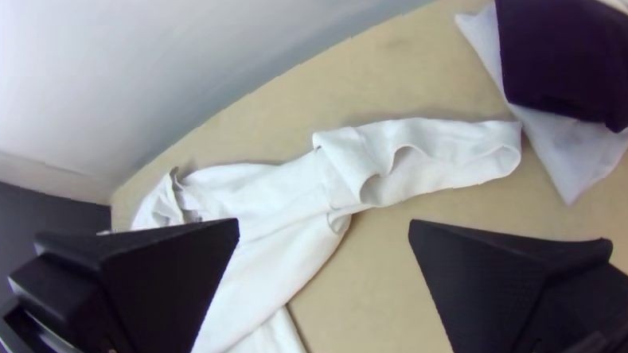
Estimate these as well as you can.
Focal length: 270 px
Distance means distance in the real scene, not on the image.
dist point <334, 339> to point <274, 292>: 8.2 centimetres
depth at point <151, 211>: 42.8 centimetres
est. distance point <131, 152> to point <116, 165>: 16.4 centimetres
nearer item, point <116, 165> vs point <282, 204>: point <282, 204>
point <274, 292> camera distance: 27.8 centimetres
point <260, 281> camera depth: 28.6 centimetres
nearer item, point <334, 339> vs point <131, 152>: point <334, 339>
